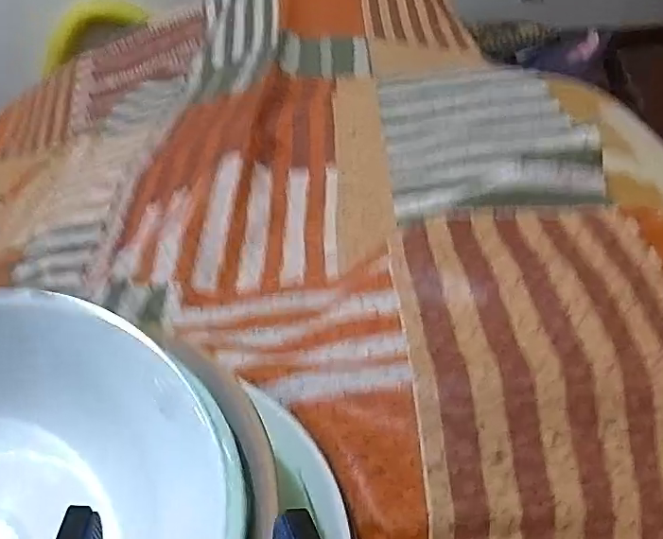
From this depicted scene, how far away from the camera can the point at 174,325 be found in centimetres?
29.5

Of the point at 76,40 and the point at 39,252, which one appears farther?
the point at 76,40

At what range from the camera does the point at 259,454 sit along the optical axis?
5.67 inches

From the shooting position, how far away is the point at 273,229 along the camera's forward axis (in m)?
0.348

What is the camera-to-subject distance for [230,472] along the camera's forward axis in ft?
0.440

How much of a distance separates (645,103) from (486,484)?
163.9cm

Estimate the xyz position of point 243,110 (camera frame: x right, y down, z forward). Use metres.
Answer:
(-0.068, -0.136, 0.481)

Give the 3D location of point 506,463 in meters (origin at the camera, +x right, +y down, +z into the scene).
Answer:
(0.064, 0.064, 0.193)

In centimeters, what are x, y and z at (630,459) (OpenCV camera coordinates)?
(11.4, 6.1, 18.9)

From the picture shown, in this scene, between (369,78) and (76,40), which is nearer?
(369,78)

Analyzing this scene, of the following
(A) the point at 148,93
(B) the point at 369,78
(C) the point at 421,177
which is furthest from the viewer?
(A) the point at 148,93

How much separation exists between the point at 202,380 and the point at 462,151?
253mm

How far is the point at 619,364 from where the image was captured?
0.202m

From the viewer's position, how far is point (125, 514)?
6.09 inches

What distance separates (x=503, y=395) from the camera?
0.205m

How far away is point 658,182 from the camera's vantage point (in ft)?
1.036

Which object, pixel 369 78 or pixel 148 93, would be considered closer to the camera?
pixel 369 78

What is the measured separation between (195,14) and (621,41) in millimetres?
1665

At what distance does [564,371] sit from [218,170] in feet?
0.835

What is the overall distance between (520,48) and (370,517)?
1.456 meters

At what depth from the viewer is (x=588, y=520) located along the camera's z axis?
0.178 meters

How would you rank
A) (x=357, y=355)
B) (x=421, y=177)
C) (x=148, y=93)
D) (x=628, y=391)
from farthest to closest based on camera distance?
(x=148, y=93) → (x=421, y=177) → (x=357, y=355) → (x=628, y=391)

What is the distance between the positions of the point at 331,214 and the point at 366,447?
17.2cm
